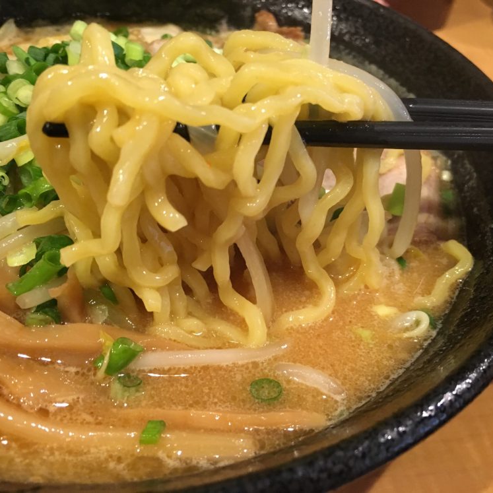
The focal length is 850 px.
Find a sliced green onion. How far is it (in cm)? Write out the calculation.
Position in the image: (37, 274)
Opposite edges: (11, 294), (60, 257)
Size in pixels = sqrt((60 - 11)^2 + (294 - 257)^2) = 61 px
True size: about 1.6 cm
Depth = focal length * true size / size in pixels = 850 * 1.6 / 61 = 22.3 cm
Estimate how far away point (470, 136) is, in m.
0.219
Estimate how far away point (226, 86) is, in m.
0.209
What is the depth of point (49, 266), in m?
0.222
